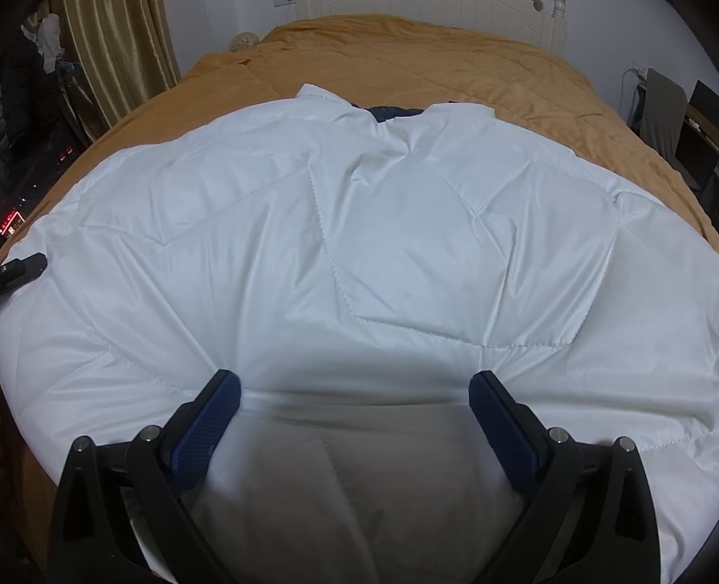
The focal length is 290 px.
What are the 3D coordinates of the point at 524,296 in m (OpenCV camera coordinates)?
(0.082, 0.002, 0.126)

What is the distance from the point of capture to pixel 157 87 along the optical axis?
113.7 centimetres

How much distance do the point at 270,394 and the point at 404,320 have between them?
6.7 cm

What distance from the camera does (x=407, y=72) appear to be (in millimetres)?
483

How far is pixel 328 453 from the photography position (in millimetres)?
100

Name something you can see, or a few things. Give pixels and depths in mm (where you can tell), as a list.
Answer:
- white jacket (356, 249)
- orange bed (449, 59): 617 mm

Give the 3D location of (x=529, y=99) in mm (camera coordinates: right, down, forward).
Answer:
(360, -404, 422)

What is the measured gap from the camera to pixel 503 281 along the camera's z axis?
0.419 ft

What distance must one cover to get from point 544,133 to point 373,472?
1.451ft

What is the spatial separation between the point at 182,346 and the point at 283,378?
0.053m

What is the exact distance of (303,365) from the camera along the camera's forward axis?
0.117 m

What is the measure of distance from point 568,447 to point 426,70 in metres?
0.719

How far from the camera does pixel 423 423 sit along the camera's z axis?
0.359ft

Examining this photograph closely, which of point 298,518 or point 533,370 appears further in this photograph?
point 533,370

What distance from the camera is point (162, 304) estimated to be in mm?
120

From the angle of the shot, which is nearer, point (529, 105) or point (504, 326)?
point (504, 326)

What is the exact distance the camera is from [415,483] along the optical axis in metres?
0.088

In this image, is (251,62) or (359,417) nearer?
(359,417)
